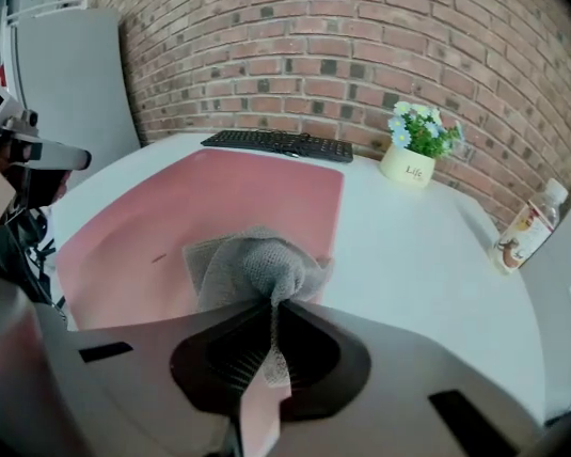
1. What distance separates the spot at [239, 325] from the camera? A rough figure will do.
7 centimetres
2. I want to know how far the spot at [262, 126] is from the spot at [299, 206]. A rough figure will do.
41 centimetres
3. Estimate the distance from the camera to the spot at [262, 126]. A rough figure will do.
48 centimetres
